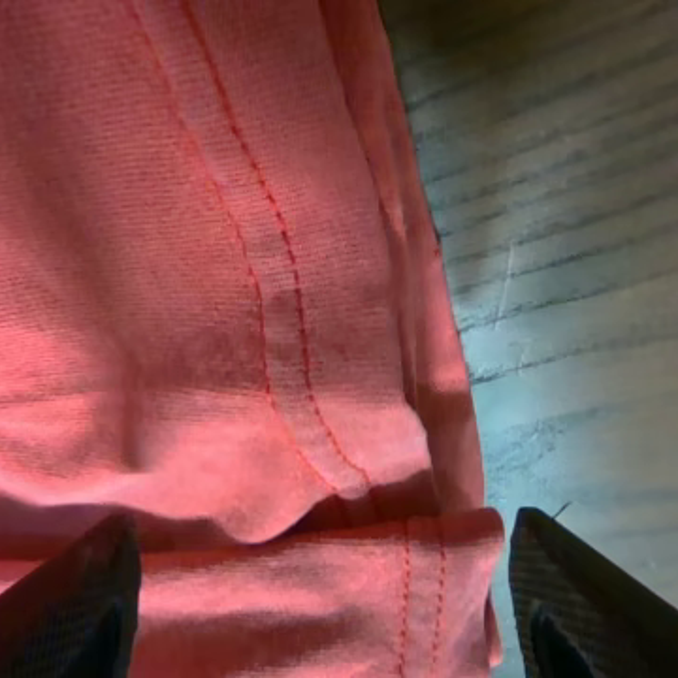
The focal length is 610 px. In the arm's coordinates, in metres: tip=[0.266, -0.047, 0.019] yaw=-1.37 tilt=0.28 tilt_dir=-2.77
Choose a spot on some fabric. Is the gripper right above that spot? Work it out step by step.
Fabric: pixel (85, 290)
Going straight down, the gripper lands at: (315, 475)
Gap right in the picture ≈ -0.033 m
Gap up in the picture ≈ 0.036 m
Picture right, in the arm's axes = (cos(yaw), sin(yaw)) = (cos(-1.37), sin(-1.37)) = (0.199, -0.980)
Picture up, in the arm's axes = (-sin(yaw), cos(yaw)) = (0.980, 0.199)
Move = gap right × picture right + gap up × picture up = -0.033 × (0.199, -0.980) + 0.036 × (0.980, 0.199) = (0.029, 0.040) m
Goal = tip + move = (0.266, -0.047) + (0.029, 0.040) = (0.295, -0.007) m
Length of the move = √(0.029² + 0.040²) = 0.049 m
Lined up (within 0.02 m)? 0.049 ≥ 0.02, so no
